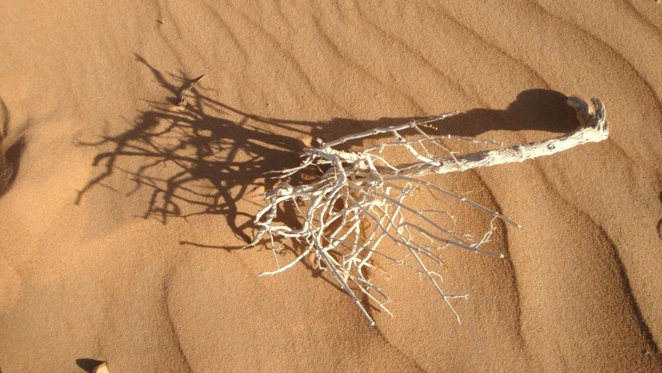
Question: How far is the white bleached root at pixel (383, 206) from where the picture was taken (millimetres)?
Answer: 651

Question: Can you estimate how far the white bleached root at pixel (383, 206) is from the point at (94, 46) (millimetres)?
Answer: 435

Question: Measure the straight-line distance from the point at (75, 172) to the point at (177, 195). Give it in millimetres.
Answer: 134

Question: Depth reading at the point at (540, 65) (millimetres)?
Answer: 702

Question: What's the distance from my viewpoint to the point at (75, 172) (millimetres)?
Answer: 692

Question: Please tell me the depth of the point at (177, 195) as seen from the camera. Give it in millimetres.
Answer: 690

Question: Along the viewing direction, how far away is the point at (94, 46) (millimetres)?
Answer: 719

